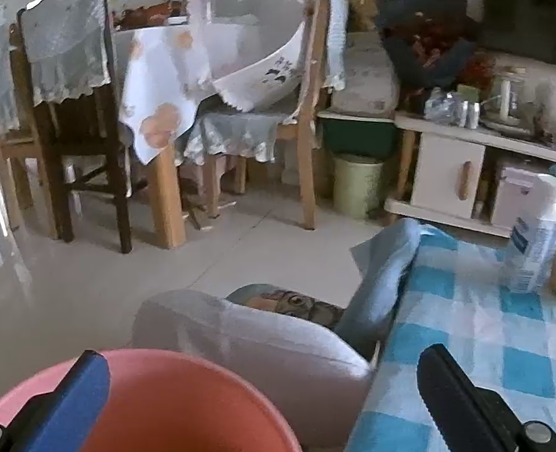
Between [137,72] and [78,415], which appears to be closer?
[78,415]

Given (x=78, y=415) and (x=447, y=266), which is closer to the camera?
(x=78, y=415)

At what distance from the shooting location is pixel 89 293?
44.38 inches

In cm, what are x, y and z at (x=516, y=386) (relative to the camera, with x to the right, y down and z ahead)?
(20.4, 13.2, 26.1)

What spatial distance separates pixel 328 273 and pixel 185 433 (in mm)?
1010

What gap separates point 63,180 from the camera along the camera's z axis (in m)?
1.335

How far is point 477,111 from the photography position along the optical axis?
117.2 cm

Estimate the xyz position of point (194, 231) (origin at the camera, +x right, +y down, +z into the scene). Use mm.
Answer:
(-326, 21, 1485)

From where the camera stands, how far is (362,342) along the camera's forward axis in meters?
0.355

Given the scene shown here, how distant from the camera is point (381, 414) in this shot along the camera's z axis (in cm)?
25.1

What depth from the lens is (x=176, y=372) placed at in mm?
232

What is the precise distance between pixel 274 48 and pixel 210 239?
721 millimetres

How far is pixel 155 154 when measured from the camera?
3.895 ft

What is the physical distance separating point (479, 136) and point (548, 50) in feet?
1.809

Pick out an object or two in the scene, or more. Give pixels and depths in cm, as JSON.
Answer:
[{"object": "checked table", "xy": [551, 374], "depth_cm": 26.6}, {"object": "TV cabinet", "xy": [448, 175], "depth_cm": 130.1}, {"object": "dining table", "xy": [156, 85], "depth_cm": 108.9}, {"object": "grey cushion", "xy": [262, 342], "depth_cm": 31.9}, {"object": "pink bin", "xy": [200, 430], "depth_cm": 24.4}]

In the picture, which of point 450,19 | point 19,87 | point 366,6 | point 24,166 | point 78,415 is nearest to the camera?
point 78,415

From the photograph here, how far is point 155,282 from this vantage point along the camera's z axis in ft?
3.881

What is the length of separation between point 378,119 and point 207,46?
0.691 meters
